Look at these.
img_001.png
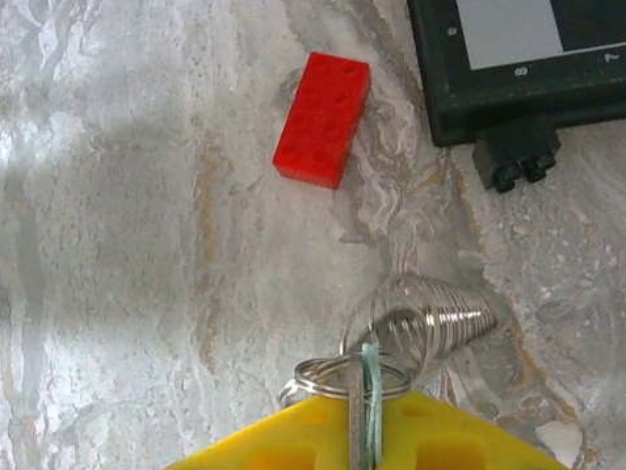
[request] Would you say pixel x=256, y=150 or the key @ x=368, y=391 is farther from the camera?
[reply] pixel x=256, y=150
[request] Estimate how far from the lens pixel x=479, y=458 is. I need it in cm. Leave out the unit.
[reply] 6.8
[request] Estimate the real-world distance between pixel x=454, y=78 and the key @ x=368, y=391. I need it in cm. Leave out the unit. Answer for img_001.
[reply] 17.8
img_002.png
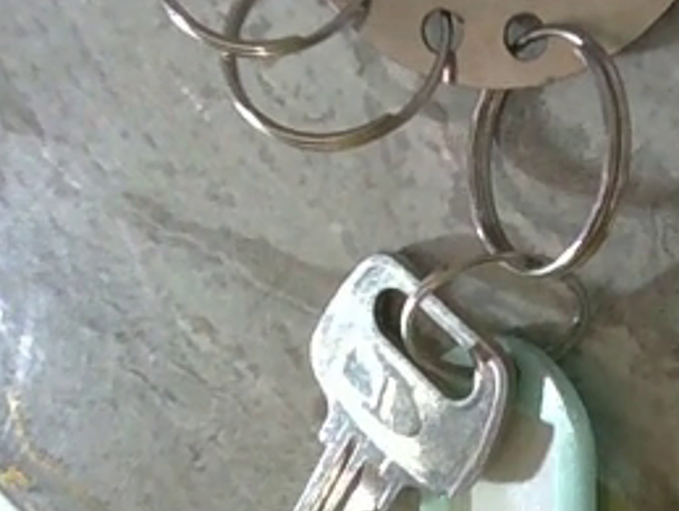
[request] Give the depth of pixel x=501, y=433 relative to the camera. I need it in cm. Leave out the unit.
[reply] 10.6
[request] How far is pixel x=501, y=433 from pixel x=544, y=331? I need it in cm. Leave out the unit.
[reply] 1.2
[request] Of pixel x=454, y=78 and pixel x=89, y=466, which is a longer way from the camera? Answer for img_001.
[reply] pixel x=89, y=466
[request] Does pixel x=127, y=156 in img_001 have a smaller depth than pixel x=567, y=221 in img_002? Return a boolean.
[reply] false
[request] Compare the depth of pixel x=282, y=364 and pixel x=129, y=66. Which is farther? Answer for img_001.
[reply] pixel x=129, y=66
